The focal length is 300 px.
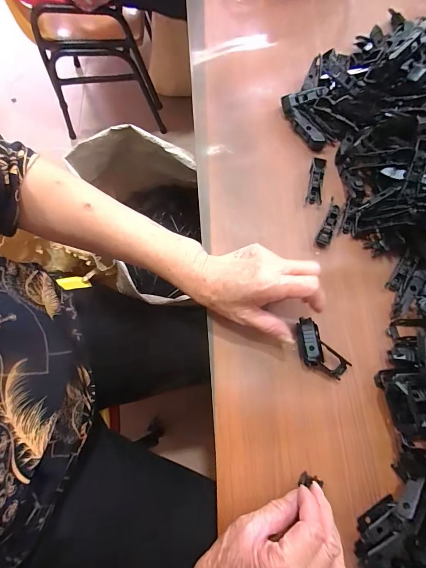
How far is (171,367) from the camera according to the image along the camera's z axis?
437 millimetres

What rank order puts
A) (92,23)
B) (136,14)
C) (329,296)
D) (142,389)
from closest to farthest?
(329,296) → (142,389) → (92,23) → (136,14)

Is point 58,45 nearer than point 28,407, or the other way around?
point 28,407

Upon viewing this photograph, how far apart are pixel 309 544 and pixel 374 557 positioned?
0.284ft

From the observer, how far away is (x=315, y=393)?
0.32 metres

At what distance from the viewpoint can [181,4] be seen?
2.476ft

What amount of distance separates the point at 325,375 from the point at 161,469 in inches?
11.26

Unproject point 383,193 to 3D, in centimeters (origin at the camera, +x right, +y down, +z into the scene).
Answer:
(20.6, -11.0, 36.3)

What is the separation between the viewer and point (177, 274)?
0.966ft

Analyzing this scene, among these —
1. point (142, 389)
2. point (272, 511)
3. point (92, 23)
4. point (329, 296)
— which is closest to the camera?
point (272, 511)

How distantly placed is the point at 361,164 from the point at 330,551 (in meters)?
0.40

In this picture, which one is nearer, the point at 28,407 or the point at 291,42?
the point at 28,407

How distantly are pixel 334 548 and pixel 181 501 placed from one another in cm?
24.8

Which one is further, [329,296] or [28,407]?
[329,296]

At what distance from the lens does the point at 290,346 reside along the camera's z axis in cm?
33.3

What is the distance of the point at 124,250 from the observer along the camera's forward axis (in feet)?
0.99

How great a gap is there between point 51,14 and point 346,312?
1.05m

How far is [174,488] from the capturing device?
42.5cm

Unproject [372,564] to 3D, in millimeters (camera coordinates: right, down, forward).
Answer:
(137, 241, 258)

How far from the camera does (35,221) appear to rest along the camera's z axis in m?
0.30

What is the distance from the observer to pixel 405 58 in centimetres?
37.7

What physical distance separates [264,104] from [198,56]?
0.13m

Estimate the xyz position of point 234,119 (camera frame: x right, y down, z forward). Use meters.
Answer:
(0.032, -0.242, 0.440)
